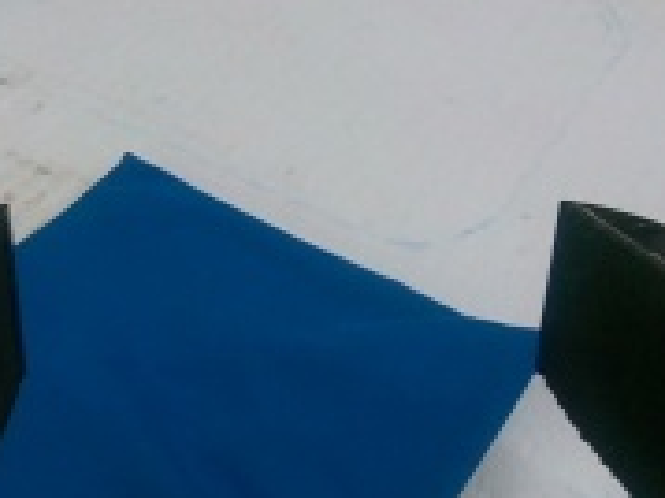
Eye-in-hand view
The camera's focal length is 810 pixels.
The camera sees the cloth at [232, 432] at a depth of 227mm.
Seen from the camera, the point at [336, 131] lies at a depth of 329mm.
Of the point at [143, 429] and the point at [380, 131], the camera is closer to the point at [143, 429].
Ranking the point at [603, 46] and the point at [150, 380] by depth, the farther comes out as the point at [603, 46].
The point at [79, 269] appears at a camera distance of 275mm.
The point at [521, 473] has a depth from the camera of 228mm.
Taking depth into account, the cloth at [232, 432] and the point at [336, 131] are 145mm apart.
